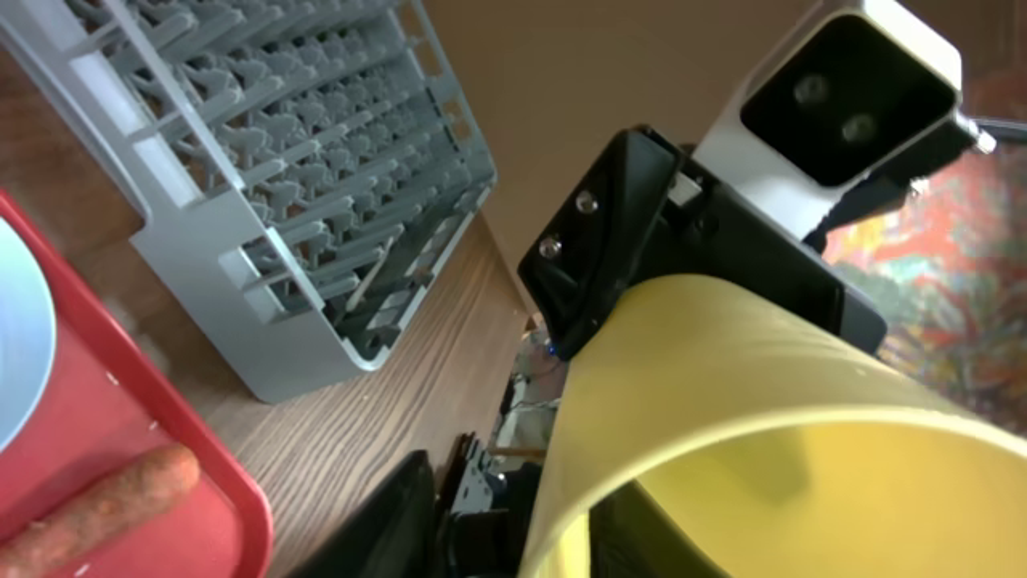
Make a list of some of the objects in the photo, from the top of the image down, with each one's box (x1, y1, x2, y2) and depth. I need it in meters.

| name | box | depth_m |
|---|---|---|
| gray dish rack | [0, 0, 496, 403] | 0.515 |
| red tray | [0, 191, 273, 578] | 0.312 |
| brown sausage | [0, 445, 201, 578] | 0.295 |

